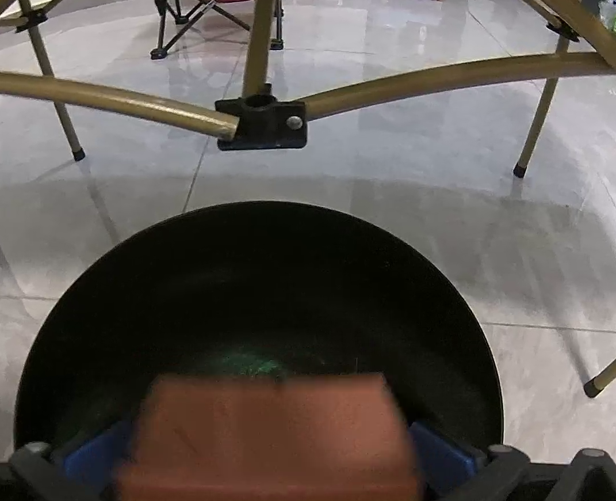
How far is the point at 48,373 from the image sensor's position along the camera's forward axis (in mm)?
175

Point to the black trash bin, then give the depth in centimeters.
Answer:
[384,318], 23.1 centimeters

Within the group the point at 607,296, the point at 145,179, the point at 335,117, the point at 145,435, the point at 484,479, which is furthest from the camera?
the point at 335,117

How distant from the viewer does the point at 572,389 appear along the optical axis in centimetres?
45.1

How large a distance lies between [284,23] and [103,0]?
99.9cm

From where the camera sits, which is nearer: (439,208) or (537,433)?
(537,433)

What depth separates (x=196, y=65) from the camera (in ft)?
3.195

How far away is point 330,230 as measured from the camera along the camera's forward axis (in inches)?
9.10

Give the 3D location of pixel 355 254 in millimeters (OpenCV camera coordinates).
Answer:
(26, 2, 232)

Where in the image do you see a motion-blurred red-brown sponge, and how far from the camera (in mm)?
[270, 441], 102 mm

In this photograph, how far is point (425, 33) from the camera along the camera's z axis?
47.33 inches

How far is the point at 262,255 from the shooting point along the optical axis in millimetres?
242

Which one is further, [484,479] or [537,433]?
[537,433]

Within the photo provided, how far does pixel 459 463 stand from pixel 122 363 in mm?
190

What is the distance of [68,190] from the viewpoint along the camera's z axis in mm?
662

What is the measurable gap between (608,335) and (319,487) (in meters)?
0.610

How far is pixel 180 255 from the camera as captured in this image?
9.11 inches

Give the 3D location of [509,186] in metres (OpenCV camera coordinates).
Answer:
(0.359, -0.125, 0.700)

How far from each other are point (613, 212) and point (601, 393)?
0.424m
